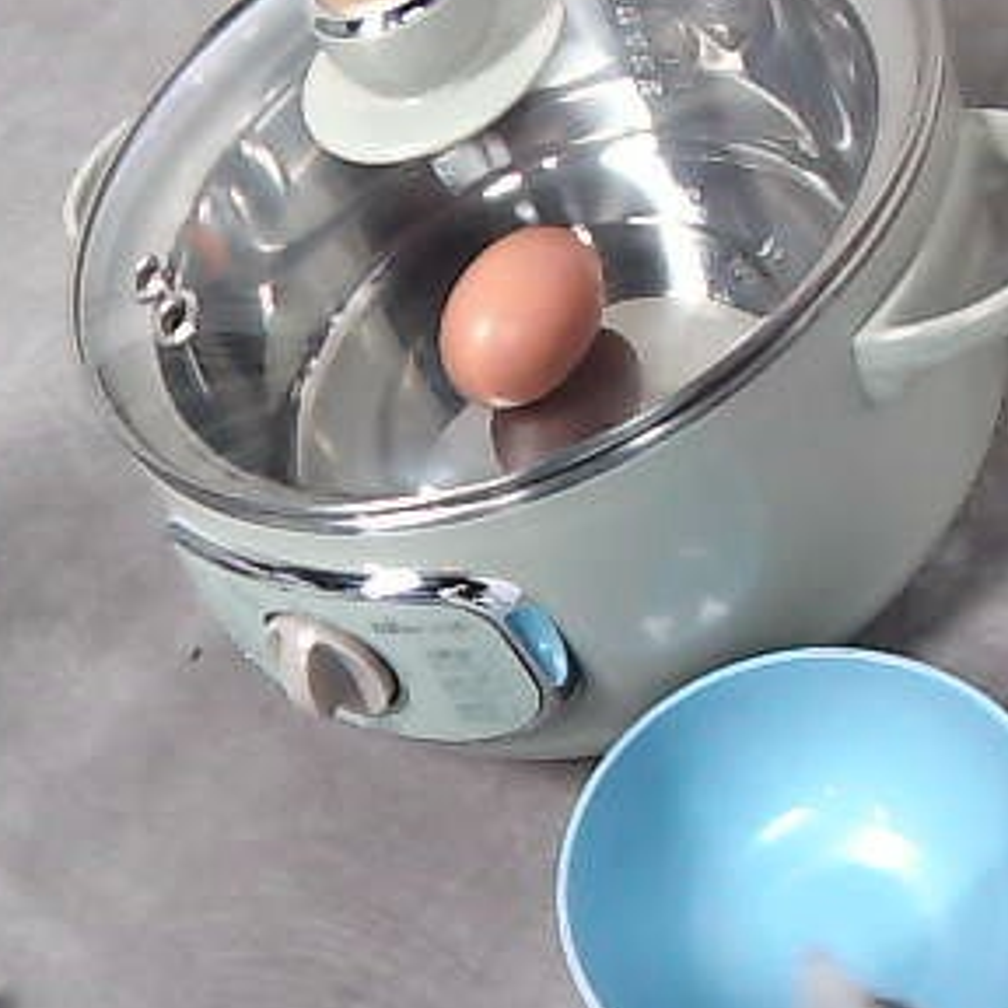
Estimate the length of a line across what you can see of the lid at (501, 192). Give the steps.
Physical size ≈ 23.0 cm
Edge pixels: (75, 278), (933, 106)
Size in the image = √((933 - 75)² + (278 - 106)²) = 875 px
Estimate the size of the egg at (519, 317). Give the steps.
Physical size ≈ 5.0 cm
Edge pixels: (519, 232), (519, 404)
Size in the image = 404 - 232 = 172 px
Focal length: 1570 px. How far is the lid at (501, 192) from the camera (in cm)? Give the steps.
Distance from the camera = focal length · physical size / size in the image = 1570 · 23.0 / 875 = 41.3 cm
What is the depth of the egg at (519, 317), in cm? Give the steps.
Distance from the camera = focal length · physical size / size in the image = 1570 · 5.0 / 172 = 45.6 cm
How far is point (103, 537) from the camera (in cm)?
60.2
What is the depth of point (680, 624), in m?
0.392
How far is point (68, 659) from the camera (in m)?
0.576
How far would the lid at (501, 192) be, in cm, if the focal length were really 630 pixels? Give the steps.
Distance from the camera = focal length · physical size / size in the image = 630 · 23.0 / 875 = 16.6 cm
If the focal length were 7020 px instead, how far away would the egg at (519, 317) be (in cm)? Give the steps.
Distance from the camera = focal length · physical size / size in the image = 7020 · 5.0 / 172 = 204.1 cm
